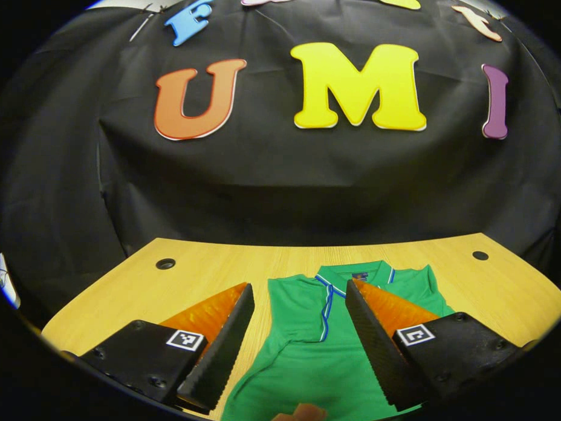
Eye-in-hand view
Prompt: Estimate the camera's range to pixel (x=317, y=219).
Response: 43.5 cm.

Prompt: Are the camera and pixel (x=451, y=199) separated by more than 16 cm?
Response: Yes.

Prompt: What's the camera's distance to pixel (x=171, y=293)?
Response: 32.1 cm.

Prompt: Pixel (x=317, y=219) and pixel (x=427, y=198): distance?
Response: 29.6 cm.

